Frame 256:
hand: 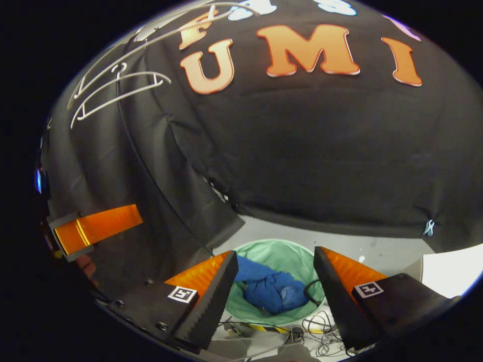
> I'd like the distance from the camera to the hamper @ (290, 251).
577 millimetres.
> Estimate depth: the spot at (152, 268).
804 millimetres.
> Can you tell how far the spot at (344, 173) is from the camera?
668 millimetres.
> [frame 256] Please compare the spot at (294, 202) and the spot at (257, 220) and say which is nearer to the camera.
The spot at (294, 202).
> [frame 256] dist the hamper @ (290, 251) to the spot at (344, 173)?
495 millimetres.
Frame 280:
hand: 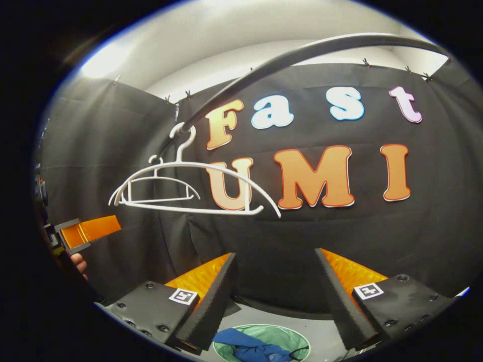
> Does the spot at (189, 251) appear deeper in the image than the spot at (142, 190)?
Yes.
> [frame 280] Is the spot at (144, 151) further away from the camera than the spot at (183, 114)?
No.
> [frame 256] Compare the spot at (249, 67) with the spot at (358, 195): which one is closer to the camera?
The spot at (249, 67).
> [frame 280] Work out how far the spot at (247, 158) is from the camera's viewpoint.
879 millimetres.
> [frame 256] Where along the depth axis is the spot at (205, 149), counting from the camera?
1015 millimetres.
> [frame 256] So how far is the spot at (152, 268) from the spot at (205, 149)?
973 millimetres.
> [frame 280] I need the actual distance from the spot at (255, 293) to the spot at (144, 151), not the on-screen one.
1337 millimetres.
